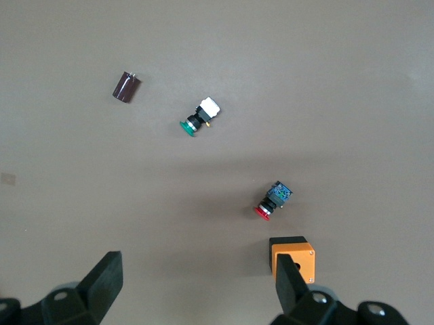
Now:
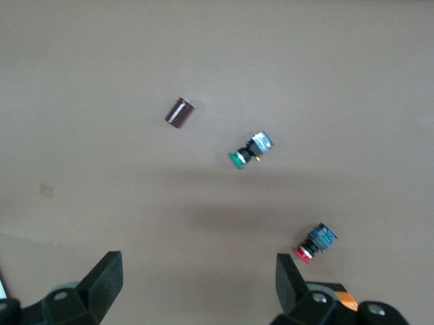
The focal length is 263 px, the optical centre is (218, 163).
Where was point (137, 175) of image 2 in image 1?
[95, 154]
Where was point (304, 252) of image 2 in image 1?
[263, 210]
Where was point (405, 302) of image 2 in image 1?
[363, 245]
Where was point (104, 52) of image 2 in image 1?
[44, 34]
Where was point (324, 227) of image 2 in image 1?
[279, 184]
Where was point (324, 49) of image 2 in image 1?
[261, 9]
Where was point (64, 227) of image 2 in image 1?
[31, 213]
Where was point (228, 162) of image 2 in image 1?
[180, 131]
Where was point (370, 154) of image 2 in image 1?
[317, 108]
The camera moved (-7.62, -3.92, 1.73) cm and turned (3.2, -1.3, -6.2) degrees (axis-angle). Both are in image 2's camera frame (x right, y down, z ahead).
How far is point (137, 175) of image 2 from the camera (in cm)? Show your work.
Match in image 1: (95, 154)
Lens distortion: small
Corrected for the turn = (95, 154) rotated by (-3.2, 1.3, 6.2) degrees = (103, 156)
Parallax in x = 103 - 137 = -34 px
Pixels from centre = 103 - 218 = -115 px
Depth = (focal length × move right - pixels from centre × move ahead) / parallax = (263 × (-7.62) - (-115) × 1.73) / (-34) = (-2004.06 - (-198.95)) / (-34) = -1805.11 / (-34) = 53.1 cm
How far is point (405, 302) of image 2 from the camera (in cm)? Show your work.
Match in image 1: (363, 245)
Lens distortion: small
Corrected for the turn = (363, 245) rotated by (-3.2, 1.3, 6.2) degrees = (363, 279)
Parallax in x = 363 - 405 = -42 px
Pixels from centre = 363 - 218 = 145 px
Depth = (focal length × move right - pixels from centre × move ahead) / parallax = (263 × (-7.62) - 145 × 1.73) / (-42) = (-2004.06 - 250.85) / (-42) = -2254.91 / (-42) = 53.7 cm
